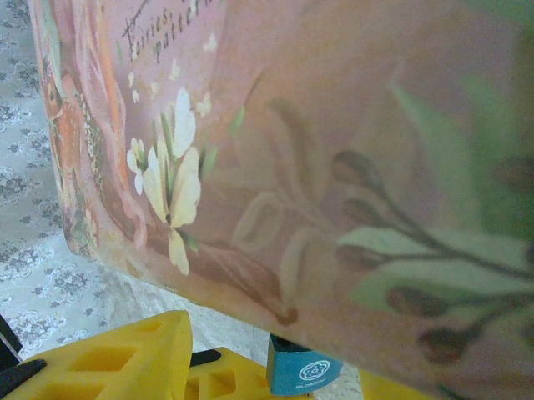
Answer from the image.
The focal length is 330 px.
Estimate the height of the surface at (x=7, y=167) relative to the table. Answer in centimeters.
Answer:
It's 4 centimetres up.
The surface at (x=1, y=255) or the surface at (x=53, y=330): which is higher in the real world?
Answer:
The surface at (x=1, y=255) is higher.
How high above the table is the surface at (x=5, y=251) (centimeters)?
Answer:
Its height is 5 centimetres.
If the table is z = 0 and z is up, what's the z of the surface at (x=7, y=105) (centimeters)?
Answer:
Its height is 3 centimetres.
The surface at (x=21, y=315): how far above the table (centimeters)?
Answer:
It's 4 centimetres up.
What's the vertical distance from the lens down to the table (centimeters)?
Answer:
It's 7 centimetres up.
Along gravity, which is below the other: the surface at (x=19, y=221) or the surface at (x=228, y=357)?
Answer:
It's the surface at (x=228, y=357).
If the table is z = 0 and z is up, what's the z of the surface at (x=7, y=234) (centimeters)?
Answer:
It's 4 centimetres up.
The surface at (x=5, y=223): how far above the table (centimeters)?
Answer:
Its height is 4 centimetres.
